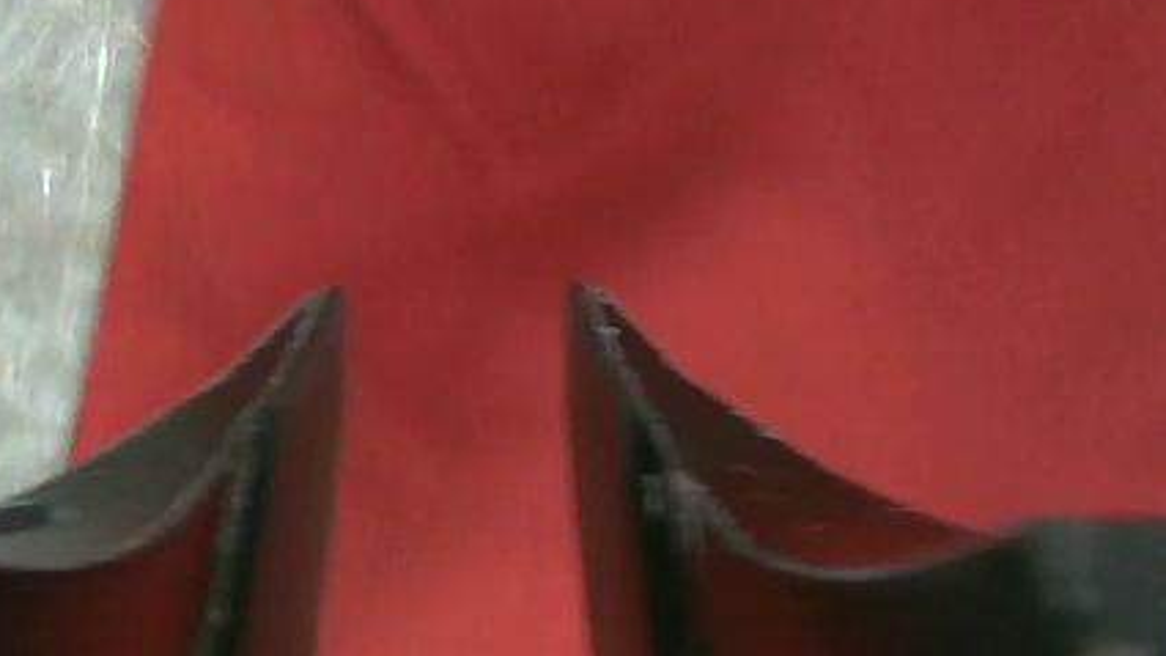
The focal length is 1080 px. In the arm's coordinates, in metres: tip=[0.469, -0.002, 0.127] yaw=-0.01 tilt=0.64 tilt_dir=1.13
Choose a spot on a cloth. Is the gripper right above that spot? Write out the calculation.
Cloth: pixel (893, 53)
Going straight down, the gripper lands at: (318, 127)
Error right in the picture ≈ 0.154 m
Error up in the picture ≈ 0.008 m
Picture right, in the arm's axes = (cos(yaw), sin(yaw)) = (cos(-0.01), sin(-0.01)) = (1.000, -0.010)
Picture up, in the arm's axes = (-sin(yaw), cos(yaw)) = (0.010, 1.000)
Move = error right · picture right + error up · picture up = 0.154 · (1.000, -0.010) + 0.008 · (0.010, 1.000) = (0.154, 0.006) m
Target = tip + move = (0.469, -0.002) + (0.154, 0.006) = (0.623, 0.004) m
Distance to move = √(0.154² + 0.006²) = 0.154 m
Lined up (within 0.02 m)? 0.154 ≥ 0.02, so no
